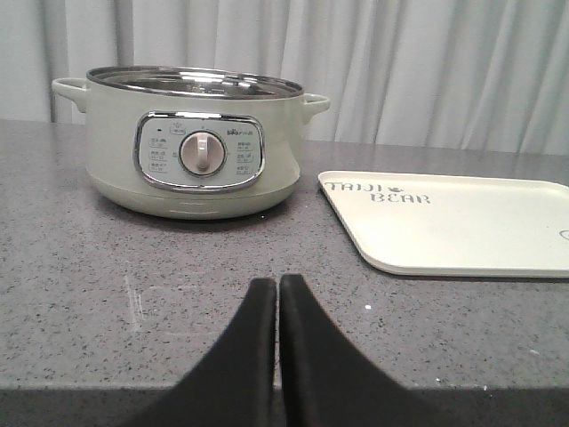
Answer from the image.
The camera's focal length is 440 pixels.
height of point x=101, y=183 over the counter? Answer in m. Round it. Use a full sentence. Point x=101, y=183 is 0.04 metres above the counter.
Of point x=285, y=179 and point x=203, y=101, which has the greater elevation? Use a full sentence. The one that's higher is point x=203, y=101.
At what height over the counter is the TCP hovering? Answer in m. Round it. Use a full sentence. The fingertips are 0.12 metres off the counter.
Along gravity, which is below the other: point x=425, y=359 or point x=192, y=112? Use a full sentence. Of point x=425, y=359 and point x=192, y=112, point x=425, y=359 is lower.
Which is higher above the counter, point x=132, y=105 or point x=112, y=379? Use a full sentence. Of point x=132, y=105 and point x=112, y=379, point x=132, y=105 is higher.
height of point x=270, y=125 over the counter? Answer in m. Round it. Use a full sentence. Point x=270, y=125 is 0.11 metres above the counter.
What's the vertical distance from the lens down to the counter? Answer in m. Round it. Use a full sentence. The lens's height over the counter is 0.19 metres.
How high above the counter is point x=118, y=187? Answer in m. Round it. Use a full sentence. Point x=118, y=187 is 0.04 metres above the counter.
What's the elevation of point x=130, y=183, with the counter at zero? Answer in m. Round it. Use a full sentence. Point x=130, y=183 is 0.05 metres above the counter.
